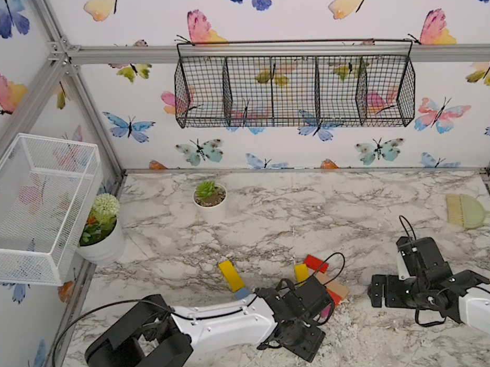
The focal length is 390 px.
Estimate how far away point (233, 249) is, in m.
1.049
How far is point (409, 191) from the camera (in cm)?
118.6
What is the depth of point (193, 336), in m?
0.485
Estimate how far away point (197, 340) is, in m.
0.484
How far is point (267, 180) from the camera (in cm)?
122.6
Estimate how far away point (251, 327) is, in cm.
57.1
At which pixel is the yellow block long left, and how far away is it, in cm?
(236, 284), 98.3 cm
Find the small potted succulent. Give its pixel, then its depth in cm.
(210, 196), 105.8 cm
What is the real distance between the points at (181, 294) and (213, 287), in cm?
8.0
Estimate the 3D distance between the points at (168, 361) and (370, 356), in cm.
55.8
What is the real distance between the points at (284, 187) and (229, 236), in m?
0.236
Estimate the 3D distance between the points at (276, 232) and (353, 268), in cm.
22.9
